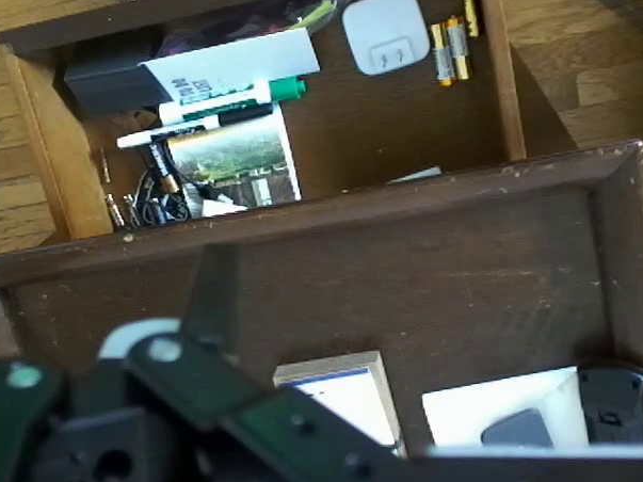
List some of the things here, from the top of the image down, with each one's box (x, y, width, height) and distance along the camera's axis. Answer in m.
- yellow battery: [446, 17, 24, 64]; 0.592 m
- white paper: [143, 28, 177, 73]; 0.608 m
- green marker: [159, 77, 147, 48]; 0.628 m
- landscape photo card: [168, 106, 133, 103]; 0.660 m
- white paper: [422, 367, 167, 82]; 0.579 m

